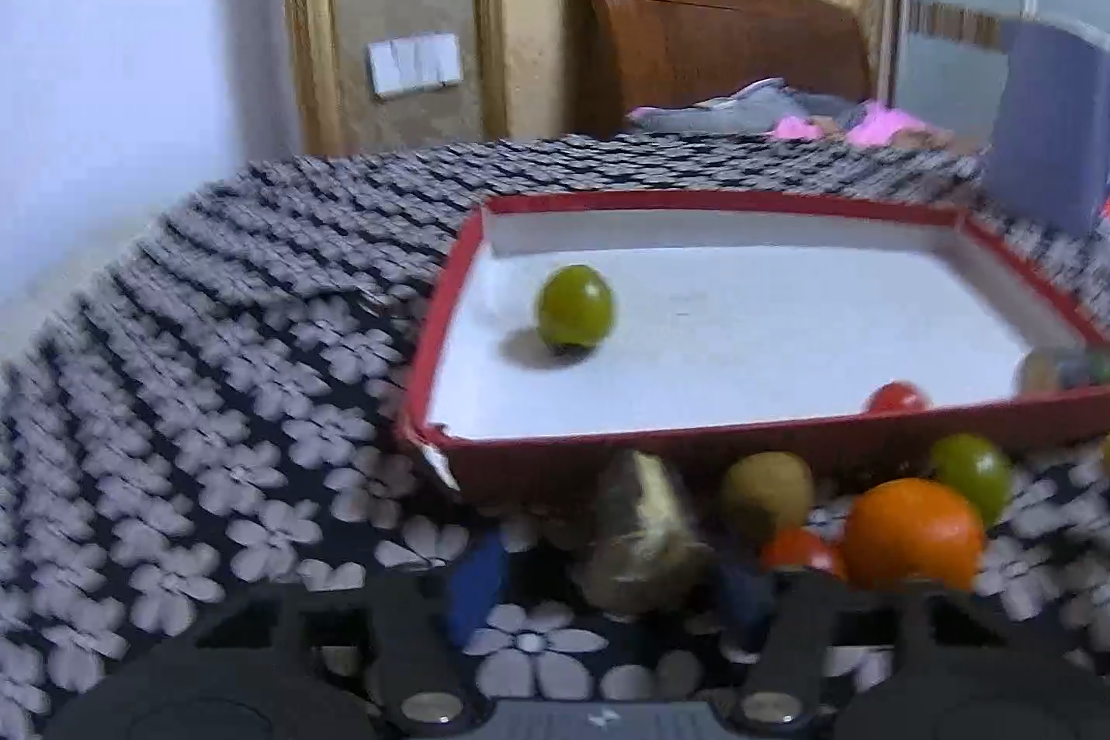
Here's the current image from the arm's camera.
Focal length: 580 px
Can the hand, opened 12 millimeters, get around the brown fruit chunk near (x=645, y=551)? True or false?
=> false
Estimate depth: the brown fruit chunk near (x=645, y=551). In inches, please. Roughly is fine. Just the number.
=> 5
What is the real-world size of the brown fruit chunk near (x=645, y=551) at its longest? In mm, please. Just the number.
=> 42
